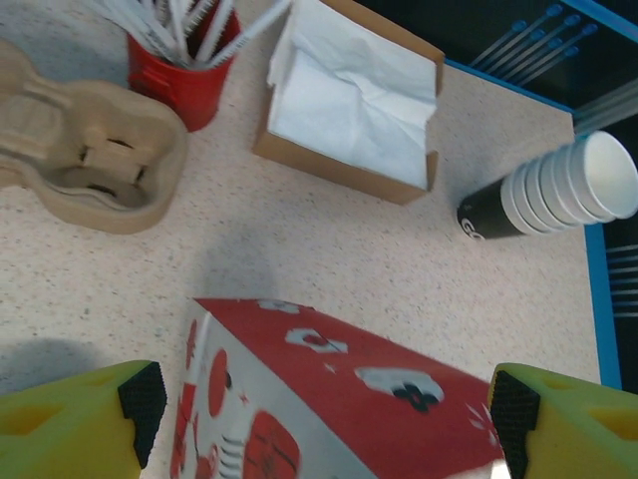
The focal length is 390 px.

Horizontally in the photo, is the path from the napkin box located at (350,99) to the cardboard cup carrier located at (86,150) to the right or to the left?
Left.
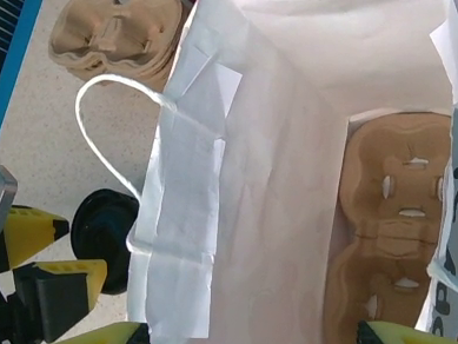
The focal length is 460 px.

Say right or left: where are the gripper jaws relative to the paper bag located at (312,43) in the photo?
Left.
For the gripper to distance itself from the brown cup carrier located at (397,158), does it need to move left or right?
Left.
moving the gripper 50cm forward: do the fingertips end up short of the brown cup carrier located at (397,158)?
No.
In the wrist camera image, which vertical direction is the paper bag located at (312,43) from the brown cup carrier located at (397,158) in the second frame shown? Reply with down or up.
Up.
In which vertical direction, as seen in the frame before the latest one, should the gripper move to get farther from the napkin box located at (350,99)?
Down.
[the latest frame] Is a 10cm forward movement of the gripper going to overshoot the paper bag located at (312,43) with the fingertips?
No.
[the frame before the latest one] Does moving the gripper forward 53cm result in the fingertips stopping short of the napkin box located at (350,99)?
No.
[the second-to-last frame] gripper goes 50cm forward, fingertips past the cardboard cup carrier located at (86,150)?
Yes.
